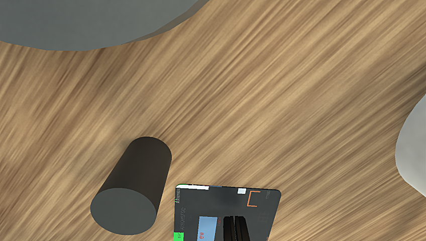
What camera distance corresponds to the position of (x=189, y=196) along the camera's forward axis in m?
0.106

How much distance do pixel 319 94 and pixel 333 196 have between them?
0.191ft

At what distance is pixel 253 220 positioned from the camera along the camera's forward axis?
0.114 meters

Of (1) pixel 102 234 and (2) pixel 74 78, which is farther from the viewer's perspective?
(1) pixel 102 234

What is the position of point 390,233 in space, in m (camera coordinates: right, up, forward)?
(0.103, -0.065, 0.122)

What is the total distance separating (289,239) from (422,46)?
11.2 cm

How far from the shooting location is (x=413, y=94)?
0.087m

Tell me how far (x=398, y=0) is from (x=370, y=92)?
0.108 feet

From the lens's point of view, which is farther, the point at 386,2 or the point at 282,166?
the point at 282,166

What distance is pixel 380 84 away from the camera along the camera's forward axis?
8.5cm

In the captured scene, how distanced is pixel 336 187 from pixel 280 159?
3.6cm

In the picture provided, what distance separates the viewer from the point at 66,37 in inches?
2.10

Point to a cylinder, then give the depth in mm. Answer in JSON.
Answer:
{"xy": [133, 188], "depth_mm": 64}

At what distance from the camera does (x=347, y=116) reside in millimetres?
91

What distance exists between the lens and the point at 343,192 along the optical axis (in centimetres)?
10.9

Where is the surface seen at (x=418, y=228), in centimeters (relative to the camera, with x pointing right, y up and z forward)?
(11.8, -6.3, 12.1)

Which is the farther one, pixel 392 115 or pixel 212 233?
pixel 212 233

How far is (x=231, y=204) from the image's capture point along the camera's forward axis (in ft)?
0.358
